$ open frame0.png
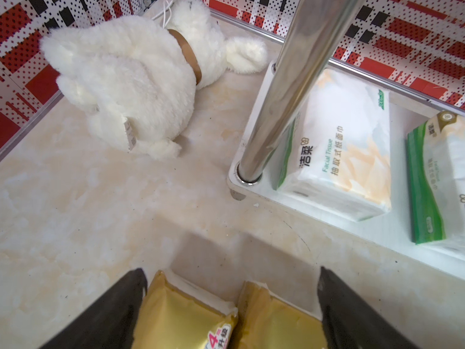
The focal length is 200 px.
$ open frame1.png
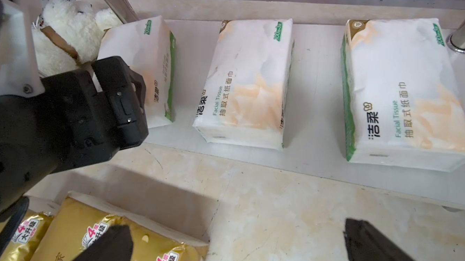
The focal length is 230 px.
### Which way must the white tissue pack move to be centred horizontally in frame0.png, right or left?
left

